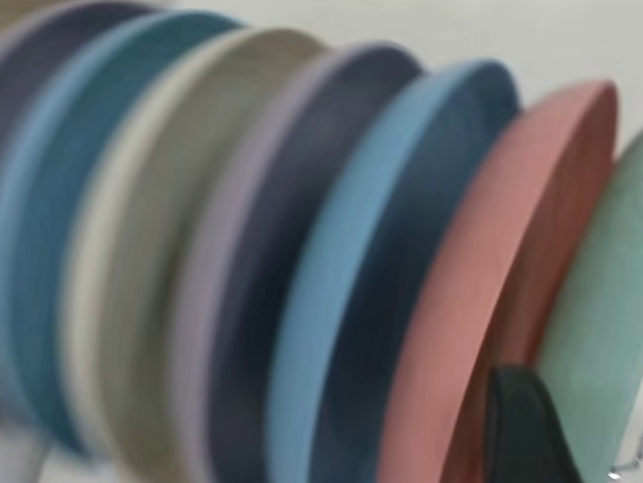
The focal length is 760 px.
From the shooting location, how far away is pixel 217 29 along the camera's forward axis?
291 mm

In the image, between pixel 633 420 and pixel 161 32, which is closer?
pixel 161 32

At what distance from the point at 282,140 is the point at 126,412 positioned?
10.2 cm

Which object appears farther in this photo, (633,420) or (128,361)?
(633,420)

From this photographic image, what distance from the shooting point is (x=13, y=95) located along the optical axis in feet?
0.898

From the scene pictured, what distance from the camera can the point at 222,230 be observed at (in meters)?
0.221

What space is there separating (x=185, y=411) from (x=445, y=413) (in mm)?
81

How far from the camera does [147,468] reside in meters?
0.259

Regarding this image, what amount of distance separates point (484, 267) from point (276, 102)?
0.091m

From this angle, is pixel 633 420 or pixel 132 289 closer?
pixel 132 289

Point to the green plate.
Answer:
(632, 274)

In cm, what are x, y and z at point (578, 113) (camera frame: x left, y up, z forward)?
(-7.1, 3.5, 20.8)

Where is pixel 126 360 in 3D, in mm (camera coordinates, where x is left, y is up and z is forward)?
(62, -38, 247)

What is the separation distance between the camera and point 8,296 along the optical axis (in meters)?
0.242

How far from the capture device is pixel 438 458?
0.185 m

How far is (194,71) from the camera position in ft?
0.842

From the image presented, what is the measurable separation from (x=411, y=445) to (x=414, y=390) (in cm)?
1.4

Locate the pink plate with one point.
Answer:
(506, 299)

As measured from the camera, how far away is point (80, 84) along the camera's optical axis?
0.831ft
